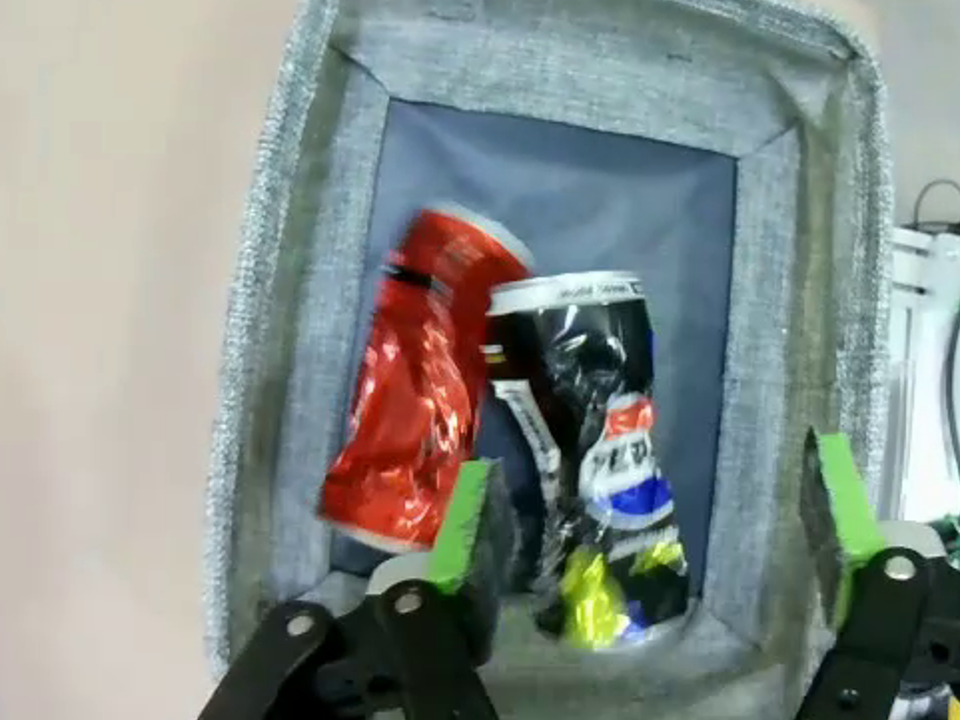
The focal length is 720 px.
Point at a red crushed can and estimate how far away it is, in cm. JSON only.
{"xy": [414, 401], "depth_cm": 25.5}
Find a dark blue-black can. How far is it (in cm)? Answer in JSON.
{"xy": [587, 451], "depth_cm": 22.9}
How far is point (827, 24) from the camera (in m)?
0.26
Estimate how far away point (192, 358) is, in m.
0.29
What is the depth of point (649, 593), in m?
0.22
